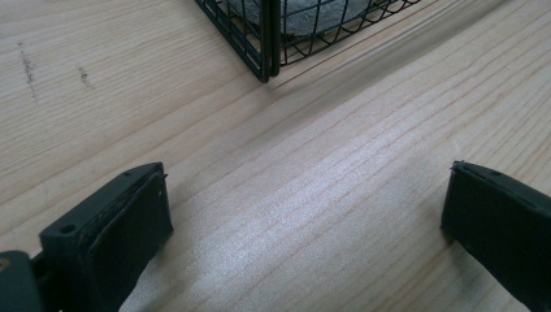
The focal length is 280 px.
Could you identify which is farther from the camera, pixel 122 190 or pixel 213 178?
pixel 213 178

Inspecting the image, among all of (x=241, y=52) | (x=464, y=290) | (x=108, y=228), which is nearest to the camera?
(x=108, y=228)

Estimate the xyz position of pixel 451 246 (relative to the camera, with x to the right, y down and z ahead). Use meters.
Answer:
(0.058, 0.030, 0.093)

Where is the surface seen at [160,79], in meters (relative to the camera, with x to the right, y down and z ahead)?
(-0.051, -0.034, 0.125)

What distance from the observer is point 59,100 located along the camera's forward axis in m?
0.120

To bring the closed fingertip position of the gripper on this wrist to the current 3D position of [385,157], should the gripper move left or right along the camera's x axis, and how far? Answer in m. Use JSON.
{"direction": "right", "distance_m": 0.032}

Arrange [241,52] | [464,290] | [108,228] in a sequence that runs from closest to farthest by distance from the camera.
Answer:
[108,228] < [464,290] < [241,52]

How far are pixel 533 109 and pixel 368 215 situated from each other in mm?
87

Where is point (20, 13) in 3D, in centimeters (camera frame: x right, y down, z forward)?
(-13.2, -7.4, 14.5)

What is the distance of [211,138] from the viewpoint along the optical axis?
112 mm

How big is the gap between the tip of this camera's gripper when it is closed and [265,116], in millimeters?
28

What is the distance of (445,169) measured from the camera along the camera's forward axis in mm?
105

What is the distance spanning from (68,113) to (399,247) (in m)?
0.139

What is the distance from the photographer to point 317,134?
112 millimetres

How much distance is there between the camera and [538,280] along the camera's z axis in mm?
61

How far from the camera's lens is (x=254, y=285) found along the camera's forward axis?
0.289 feet

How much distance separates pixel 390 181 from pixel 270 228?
0.047 meters

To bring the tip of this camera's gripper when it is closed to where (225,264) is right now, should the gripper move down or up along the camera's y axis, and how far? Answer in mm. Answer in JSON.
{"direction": "down", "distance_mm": 28}

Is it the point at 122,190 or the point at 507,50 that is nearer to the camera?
the point at 122,190

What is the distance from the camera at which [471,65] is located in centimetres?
12.8

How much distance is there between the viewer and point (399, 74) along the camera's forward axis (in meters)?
0.126

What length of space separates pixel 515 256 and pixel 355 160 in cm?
5.4

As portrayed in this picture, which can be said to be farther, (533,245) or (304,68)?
(304,68)

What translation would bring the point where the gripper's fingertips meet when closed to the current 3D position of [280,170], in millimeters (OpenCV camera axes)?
(-8, -2, -8)

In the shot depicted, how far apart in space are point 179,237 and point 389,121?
91 mm

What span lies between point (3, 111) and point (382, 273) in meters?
0.161

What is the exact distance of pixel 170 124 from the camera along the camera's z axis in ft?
0.376
